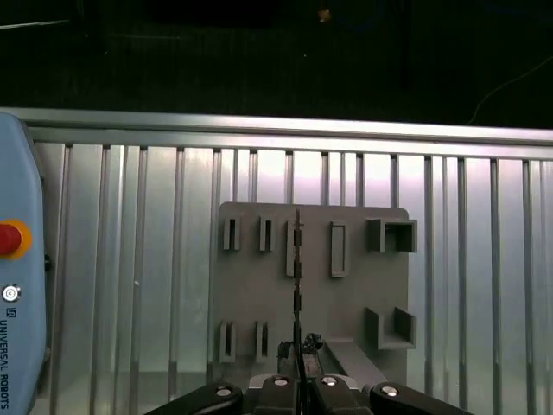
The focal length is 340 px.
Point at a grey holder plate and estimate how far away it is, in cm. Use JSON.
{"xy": [356, 248], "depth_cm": 37.0}
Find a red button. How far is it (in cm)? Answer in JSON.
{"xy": [14, 244], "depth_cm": 30.2}
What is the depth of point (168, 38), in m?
1.160
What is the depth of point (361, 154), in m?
0.386
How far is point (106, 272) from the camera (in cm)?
35.9
